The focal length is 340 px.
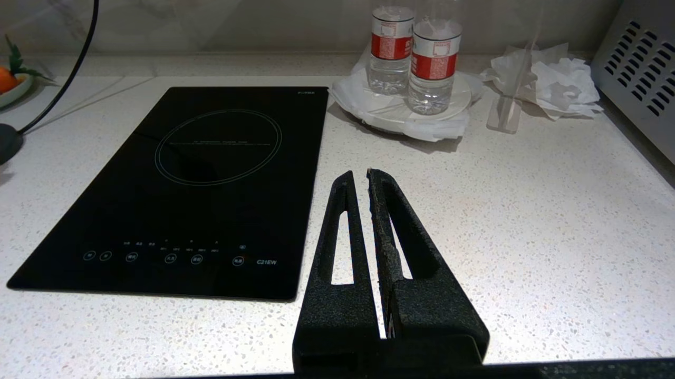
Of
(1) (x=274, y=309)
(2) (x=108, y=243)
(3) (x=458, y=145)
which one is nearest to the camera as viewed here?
(1) (x=274, y=309)

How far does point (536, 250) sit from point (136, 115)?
0.647 meters

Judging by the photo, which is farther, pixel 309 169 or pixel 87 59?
pixel 87 59

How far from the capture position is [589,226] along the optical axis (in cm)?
39.8

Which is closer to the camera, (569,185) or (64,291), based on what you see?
(64,291)

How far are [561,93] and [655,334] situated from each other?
37.8 cm

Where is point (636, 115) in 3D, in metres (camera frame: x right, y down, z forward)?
(0.450, -0.115, 0.503)

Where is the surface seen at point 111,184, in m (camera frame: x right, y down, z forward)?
(-0.314, -0.010, 0.467)

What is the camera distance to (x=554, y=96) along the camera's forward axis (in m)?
0.540

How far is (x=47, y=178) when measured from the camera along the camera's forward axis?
487mm

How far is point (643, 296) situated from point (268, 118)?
1.746ft

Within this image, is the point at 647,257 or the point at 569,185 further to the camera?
the point at 569,185

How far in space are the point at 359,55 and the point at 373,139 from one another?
231mm

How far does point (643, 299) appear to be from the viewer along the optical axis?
0.334 metres

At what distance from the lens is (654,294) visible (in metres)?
0.338

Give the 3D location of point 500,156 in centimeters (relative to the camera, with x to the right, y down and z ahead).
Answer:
(23.6, -5.2, 48.8)

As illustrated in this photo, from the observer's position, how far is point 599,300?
0.335m

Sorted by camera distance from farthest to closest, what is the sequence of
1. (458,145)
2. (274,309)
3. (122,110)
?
1. (122,110)
2. (458,145)
3. (274,309)

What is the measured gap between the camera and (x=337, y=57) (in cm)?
66.8

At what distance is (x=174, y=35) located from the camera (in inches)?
25.73

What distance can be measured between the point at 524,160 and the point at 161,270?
0.490 m

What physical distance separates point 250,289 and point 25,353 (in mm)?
209

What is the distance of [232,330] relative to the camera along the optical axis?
1.057 feet
